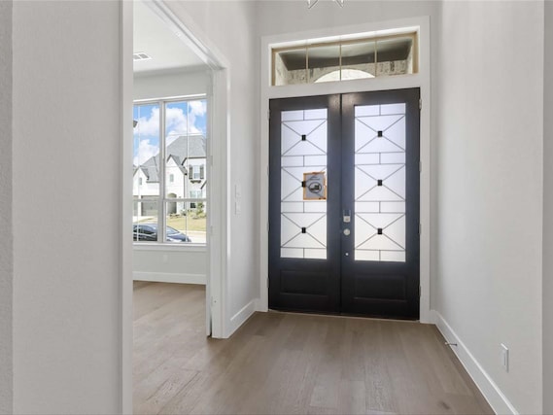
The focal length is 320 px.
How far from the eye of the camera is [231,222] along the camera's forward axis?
2903 millimetres

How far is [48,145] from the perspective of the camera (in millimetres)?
1177

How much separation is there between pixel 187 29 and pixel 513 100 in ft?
6.52

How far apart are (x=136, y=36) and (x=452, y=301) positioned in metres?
4.45

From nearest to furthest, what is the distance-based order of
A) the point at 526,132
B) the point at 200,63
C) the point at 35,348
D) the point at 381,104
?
the point at 35,348 < the point at 526,132 < the point at 381,104 < the point at 200,63

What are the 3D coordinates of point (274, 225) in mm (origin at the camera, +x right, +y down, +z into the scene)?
(-17, 204, 3538)

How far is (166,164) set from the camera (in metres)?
5.16

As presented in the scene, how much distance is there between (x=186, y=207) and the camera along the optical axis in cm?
511

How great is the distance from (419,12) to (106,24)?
297cm

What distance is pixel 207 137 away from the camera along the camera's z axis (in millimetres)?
2872

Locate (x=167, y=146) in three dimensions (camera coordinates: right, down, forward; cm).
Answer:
(-173, -97, 517)

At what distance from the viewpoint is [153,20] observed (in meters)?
3.61

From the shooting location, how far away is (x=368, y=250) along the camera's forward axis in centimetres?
331

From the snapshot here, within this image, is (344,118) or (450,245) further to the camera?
(344,118)

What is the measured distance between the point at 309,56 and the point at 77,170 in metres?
2.93

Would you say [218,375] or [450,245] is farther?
[450,245]

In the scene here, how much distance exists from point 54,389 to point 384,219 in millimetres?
2891

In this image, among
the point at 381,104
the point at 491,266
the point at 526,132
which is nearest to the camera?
the point at 526,132

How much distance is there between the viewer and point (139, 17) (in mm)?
3592

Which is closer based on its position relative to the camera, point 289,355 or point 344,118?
point 289,355

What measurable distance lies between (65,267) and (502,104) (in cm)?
222

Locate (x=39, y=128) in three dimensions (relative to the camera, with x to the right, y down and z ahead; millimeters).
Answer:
(-823, -274, 1145)

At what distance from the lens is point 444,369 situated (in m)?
2.21
